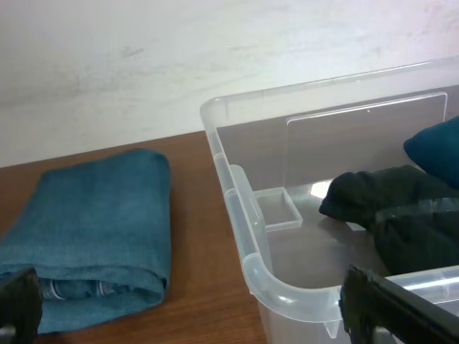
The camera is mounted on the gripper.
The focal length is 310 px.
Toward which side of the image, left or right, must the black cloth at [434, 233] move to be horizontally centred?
left
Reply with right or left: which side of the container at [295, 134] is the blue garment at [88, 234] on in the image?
left
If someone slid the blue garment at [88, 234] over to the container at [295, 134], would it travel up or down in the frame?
up
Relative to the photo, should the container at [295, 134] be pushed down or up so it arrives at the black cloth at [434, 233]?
down
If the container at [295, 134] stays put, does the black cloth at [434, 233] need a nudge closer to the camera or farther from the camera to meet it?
farther
